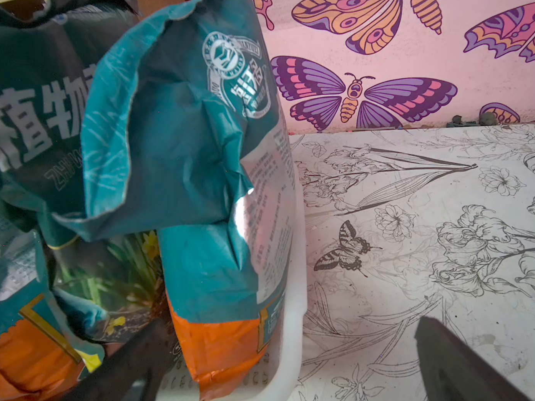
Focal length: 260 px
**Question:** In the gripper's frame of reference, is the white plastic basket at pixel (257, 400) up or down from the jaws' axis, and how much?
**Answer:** Down: 9.1 cm.

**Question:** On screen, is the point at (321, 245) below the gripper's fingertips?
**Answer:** No.

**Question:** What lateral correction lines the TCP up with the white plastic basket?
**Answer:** Left: 2.2 cm.

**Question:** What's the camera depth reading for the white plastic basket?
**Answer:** Approximately 15.8 cm.

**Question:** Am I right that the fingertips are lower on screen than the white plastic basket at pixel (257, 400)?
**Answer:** No.

